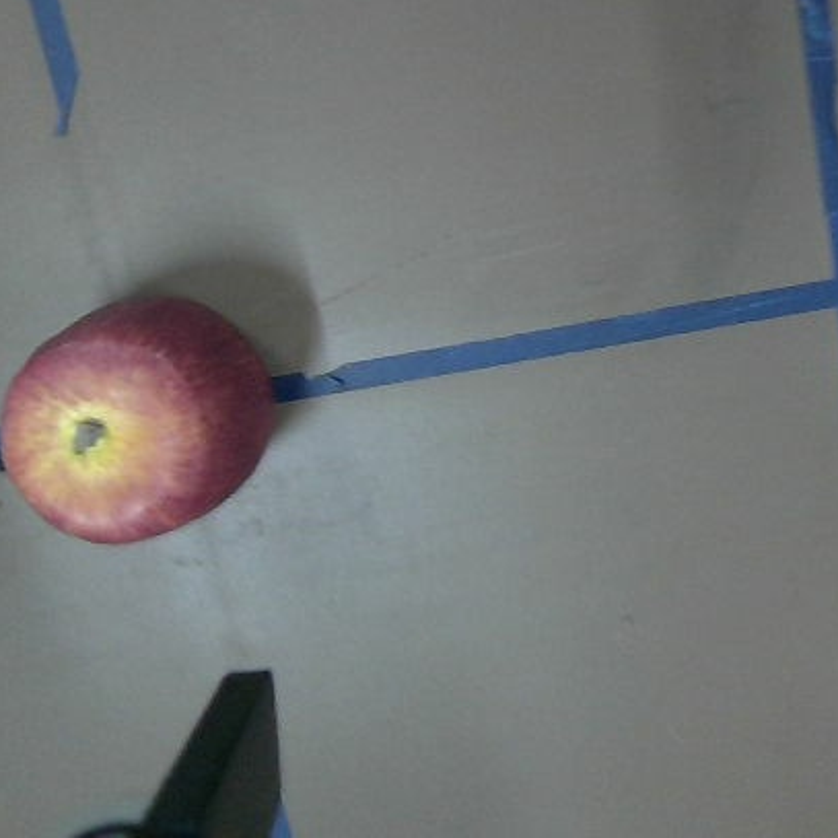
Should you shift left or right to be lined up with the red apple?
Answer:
left
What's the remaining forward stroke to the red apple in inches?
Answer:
roughly 5.0 in
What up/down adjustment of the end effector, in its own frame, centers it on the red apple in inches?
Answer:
0.9 in up
